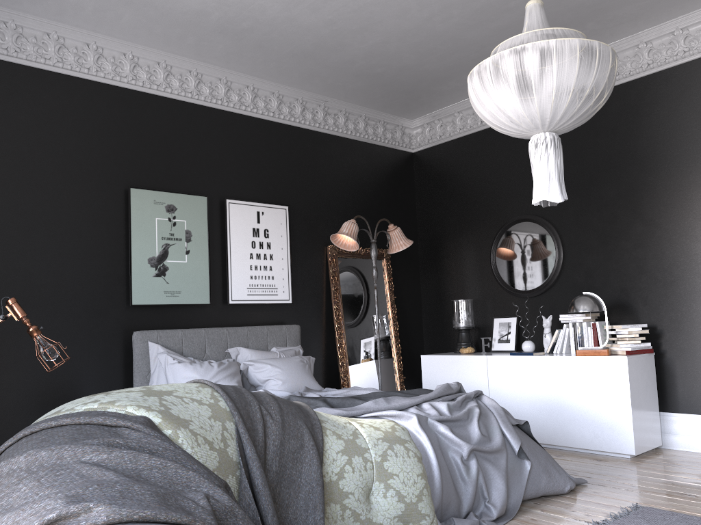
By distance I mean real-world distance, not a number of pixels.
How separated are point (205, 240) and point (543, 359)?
3.47 metres

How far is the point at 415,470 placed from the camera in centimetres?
177

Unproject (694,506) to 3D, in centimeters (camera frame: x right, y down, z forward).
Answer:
(221, 149, 390)

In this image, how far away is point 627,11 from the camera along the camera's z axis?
5.34 metres

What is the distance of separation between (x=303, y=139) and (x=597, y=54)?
4302 mm

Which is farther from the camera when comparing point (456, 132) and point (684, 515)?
point (456, 132)

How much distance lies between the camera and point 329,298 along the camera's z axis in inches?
272

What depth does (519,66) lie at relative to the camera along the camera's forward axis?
2997 millimetres

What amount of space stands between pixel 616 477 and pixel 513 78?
3.27m

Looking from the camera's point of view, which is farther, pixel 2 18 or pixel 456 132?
pixel 456 132

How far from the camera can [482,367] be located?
638 cm

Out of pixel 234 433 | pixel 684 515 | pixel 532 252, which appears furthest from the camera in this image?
pixel 532 252

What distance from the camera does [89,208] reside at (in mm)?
5237

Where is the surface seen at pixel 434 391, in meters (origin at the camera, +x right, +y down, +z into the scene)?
(0.62, 0.87, 4.51)

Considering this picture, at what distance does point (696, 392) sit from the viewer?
543cm

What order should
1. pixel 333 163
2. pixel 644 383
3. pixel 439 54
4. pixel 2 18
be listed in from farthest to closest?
1. pixel 333 163
2. pixel 439 54
3. pixel 644 383
4. pixel 2 18

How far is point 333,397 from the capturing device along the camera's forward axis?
4.33m

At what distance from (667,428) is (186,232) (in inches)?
190

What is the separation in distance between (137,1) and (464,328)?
4676 mm

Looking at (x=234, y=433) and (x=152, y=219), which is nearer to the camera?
(x=234, y=433)

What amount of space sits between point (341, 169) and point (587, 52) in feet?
14.6

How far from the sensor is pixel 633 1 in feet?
17.0

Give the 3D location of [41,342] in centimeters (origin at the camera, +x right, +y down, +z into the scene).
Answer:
(-212, 47, 417)
